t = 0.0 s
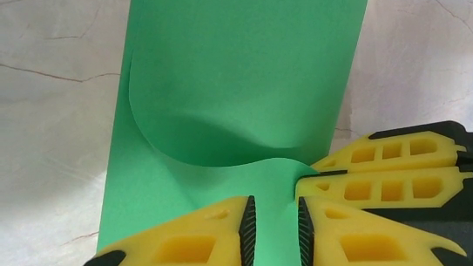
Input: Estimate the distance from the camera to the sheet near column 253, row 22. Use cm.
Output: 11.9
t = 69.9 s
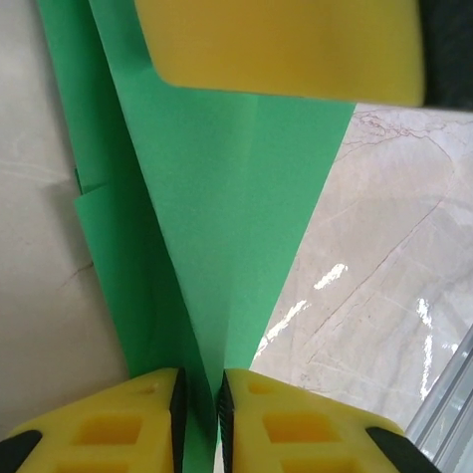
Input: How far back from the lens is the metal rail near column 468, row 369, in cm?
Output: 23.2
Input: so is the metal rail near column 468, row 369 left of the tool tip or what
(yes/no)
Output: No.
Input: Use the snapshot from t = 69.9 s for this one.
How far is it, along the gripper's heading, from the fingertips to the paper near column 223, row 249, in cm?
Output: 1.4
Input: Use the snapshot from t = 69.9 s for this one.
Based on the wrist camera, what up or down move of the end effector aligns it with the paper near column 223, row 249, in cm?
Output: up by 3.0
